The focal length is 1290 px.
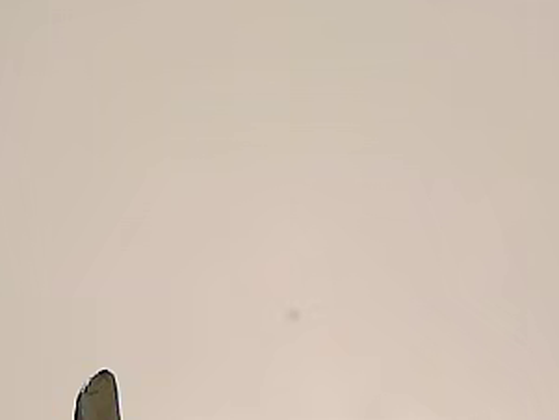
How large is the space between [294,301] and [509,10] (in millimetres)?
108

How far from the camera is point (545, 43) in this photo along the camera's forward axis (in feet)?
1.138

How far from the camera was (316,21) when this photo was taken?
355 mm

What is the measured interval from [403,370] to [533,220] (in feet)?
0.173

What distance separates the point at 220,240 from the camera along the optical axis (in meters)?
0.323

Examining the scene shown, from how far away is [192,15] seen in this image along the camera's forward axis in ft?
1.179

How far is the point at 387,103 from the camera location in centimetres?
34.0

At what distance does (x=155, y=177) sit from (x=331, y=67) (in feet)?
0.186

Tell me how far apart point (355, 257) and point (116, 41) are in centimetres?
9.6

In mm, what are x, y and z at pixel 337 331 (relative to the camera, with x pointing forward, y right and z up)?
(308, 14, -29)

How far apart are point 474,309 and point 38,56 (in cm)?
14.3

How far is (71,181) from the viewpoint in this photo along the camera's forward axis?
33.5 centimetres

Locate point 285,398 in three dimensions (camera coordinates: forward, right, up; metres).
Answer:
(0.300, 0.001, -0.044)

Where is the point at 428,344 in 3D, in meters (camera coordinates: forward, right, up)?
(0.304, 0.035, -0.032)

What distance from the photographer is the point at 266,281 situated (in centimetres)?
31.6

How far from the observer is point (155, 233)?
1.066 feet

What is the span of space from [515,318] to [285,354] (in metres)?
0.056

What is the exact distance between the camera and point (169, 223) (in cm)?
32.6
